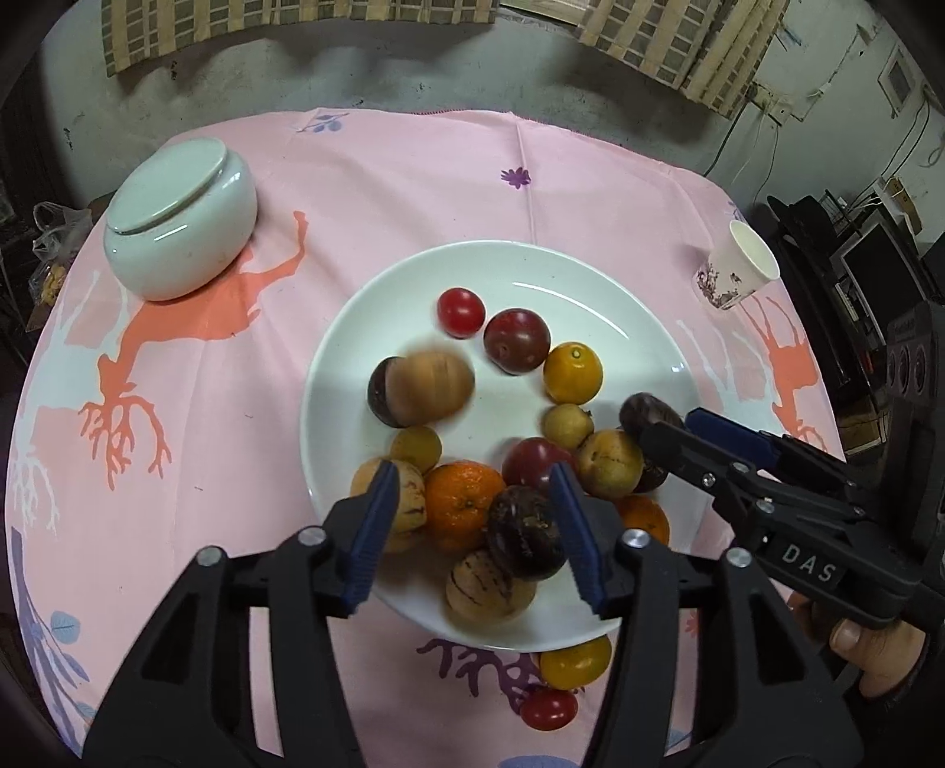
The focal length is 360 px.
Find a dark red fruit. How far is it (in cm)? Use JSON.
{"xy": [517, 337], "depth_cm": 20.7}
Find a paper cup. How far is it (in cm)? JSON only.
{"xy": [739, 265], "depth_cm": 25.4}
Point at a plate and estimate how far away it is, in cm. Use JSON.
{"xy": [388, 318], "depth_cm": 21.7}
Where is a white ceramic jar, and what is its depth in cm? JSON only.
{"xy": [182, 217], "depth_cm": 16.3}
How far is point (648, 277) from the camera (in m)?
0.307
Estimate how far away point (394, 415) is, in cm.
18.5
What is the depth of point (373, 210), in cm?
26.6
